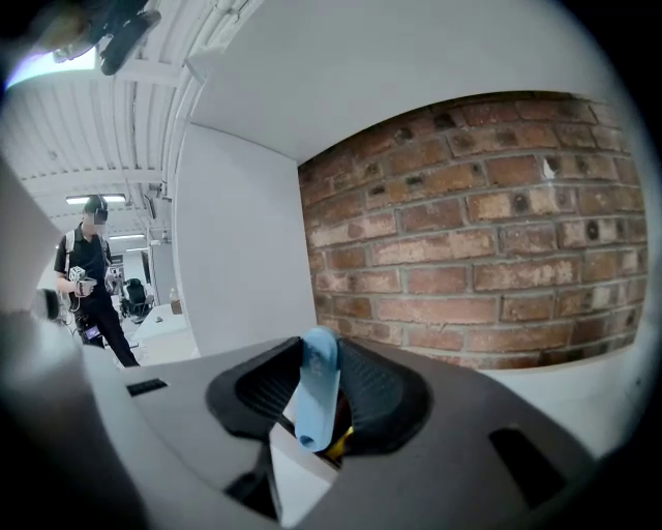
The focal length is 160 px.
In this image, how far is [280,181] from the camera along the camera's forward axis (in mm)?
275

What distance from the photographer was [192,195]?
0.520 ft

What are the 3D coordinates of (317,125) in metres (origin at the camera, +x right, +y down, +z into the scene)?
(-0.006, -0.234, 0.215)

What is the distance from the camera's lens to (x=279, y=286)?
0.852 feet

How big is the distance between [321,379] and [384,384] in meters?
0.06

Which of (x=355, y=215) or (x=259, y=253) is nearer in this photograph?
(x=259, y=253)

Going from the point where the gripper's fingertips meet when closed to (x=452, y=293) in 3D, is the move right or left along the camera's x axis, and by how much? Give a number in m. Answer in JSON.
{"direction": "right", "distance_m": 0.241}

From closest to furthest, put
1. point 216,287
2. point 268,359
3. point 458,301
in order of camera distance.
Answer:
point 268,359 < point 216,287 < point 458,301

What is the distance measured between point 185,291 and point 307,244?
320mm

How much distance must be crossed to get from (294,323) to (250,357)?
21.8 cm

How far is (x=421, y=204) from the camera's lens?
9.65 inches

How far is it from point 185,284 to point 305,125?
297mm

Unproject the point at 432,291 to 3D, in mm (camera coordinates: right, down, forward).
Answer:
(206, 52, 249)

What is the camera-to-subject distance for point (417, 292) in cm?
26.8

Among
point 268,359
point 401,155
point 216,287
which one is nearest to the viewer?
point 268,359

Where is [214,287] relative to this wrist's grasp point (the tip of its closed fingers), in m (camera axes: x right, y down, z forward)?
(-0.130, -0.022, 0.072)

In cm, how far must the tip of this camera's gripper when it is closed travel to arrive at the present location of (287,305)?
17.1

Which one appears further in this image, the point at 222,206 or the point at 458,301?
the point at 458,301

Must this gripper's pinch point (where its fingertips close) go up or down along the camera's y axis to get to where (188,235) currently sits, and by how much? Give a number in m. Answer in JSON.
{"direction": "up", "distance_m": 0.087}

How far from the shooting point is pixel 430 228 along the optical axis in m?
0.24

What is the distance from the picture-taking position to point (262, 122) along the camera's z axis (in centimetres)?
18.8

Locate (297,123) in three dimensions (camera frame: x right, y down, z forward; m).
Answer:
(-0.038, -0.230, 0.205)

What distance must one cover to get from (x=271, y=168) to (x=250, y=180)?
5.8cm

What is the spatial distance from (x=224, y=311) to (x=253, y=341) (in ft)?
0.22

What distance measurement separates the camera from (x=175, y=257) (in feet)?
0.49

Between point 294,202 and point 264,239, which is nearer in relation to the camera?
point 264,239

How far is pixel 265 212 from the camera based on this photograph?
0.809 feet
